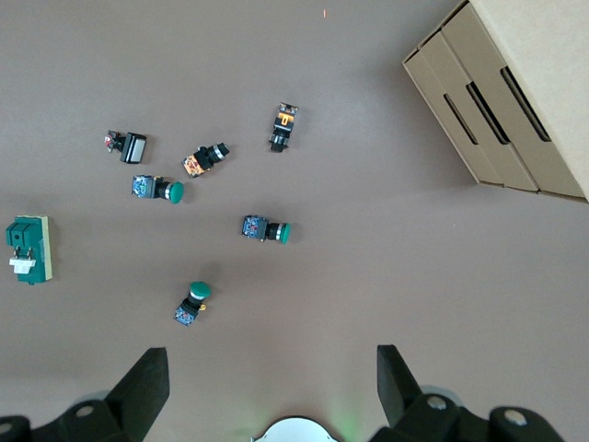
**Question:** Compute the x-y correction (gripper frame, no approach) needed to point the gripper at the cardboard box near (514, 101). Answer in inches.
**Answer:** right by 9.4 inches / up by 6.3 inches

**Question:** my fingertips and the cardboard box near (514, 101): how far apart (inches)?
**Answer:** 14.2 inches

